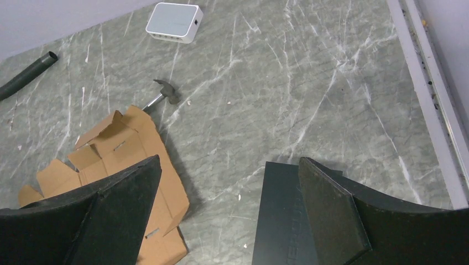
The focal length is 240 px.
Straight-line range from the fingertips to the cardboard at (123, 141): fifteen inches.
